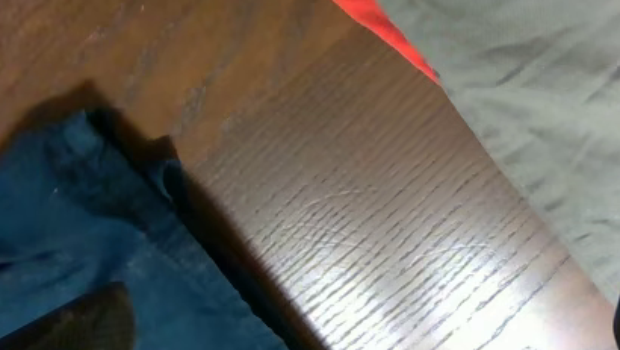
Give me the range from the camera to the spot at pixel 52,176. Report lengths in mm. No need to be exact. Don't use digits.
two hundred twenty-six millimetres
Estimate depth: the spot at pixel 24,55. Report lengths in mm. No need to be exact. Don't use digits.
two hundred eleven millimetres
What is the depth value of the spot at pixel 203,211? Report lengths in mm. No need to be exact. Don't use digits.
two hundred twenty-nine millimetres
